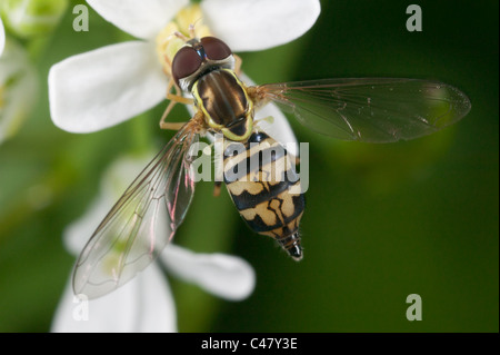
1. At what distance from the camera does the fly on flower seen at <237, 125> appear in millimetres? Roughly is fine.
38mm
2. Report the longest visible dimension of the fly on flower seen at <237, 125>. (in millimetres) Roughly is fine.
11mm
